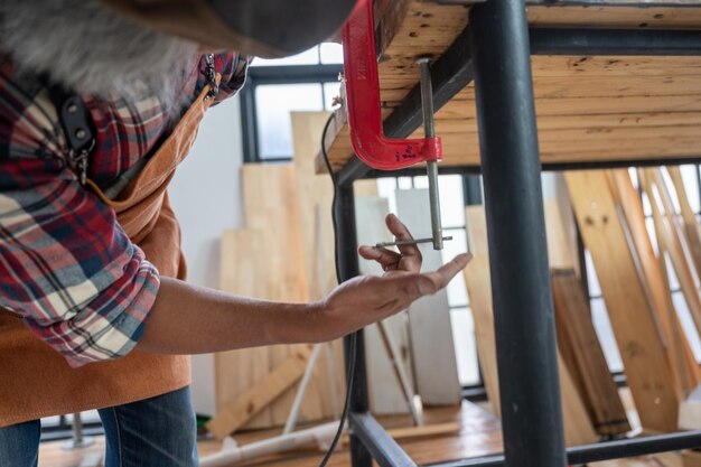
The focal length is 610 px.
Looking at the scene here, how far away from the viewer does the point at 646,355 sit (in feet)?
7.07

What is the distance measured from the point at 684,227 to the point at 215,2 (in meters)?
2.32

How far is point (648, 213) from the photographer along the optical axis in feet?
9.71

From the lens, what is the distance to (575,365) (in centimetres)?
224

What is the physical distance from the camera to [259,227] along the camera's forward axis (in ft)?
8.52

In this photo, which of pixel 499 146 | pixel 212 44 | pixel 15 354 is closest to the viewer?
pixel 212 44

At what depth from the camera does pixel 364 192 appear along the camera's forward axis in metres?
2.60

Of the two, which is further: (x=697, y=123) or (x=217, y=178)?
(x=217, y=178)

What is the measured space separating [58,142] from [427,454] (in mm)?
1708

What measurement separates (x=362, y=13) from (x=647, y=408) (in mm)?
1928

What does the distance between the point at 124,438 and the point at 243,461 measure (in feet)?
3.57

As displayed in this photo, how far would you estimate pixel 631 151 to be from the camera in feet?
4.50

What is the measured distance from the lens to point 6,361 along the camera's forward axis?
0.84 metres

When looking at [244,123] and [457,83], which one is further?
[244,123]

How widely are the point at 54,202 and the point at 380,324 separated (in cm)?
185

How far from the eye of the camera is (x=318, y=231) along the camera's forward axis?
248cm

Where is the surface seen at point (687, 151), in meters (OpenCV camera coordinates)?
(0.78, -0.19, 1.41)

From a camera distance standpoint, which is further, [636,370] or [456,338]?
[456,338]

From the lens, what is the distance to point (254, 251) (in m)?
2.55

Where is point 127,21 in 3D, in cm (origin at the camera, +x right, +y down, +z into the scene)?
(-17, -16, 46)

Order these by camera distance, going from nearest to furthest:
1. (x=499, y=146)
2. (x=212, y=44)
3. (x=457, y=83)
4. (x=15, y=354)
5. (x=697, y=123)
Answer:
(x=212, y=44) < (x=499, y=146) < (x=457, y=83) < (x=15, y=354) < (x=697, y=123)

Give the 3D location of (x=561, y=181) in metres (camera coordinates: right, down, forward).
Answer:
(1.01, -0.25, 2.89)

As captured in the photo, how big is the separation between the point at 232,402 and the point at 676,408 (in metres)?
1.59
